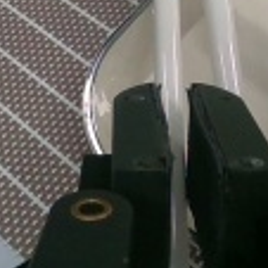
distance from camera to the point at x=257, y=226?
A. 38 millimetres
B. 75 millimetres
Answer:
B
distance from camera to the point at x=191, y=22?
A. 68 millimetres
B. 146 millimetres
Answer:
B
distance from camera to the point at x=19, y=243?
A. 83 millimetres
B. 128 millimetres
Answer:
B
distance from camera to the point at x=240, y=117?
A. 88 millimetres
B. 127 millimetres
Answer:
A
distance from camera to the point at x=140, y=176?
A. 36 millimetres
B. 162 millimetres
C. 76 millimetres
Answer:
C
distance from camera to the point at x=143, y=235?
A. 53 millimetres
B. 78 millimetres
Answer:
B
